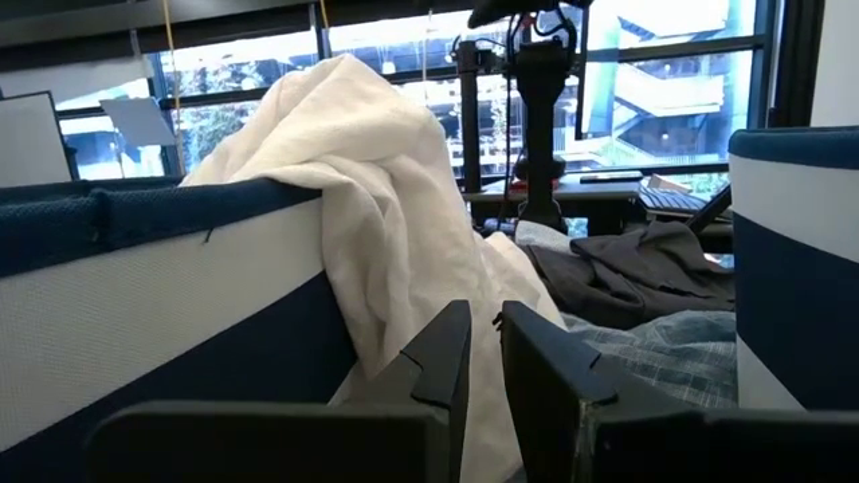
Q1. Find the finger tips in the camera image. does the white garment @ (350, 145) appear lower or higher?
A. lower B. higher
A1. B. higher

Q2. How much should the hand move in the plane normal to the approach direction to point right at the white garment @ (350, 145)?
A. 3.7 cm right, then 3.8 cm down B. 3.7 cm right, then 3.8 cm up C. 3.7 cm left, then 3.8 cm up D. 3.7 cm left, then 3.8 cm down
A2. C. 3.7 cm left, then 3.8 cm up

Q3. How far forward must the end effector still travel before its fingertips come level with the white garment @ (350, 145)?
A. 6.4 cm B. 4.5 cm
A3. B. 4.5 cm

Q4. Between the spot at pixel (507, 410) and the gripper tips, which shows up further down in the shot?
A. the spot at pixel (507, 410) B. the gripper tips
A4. A. the spot at pixel (507, 410)

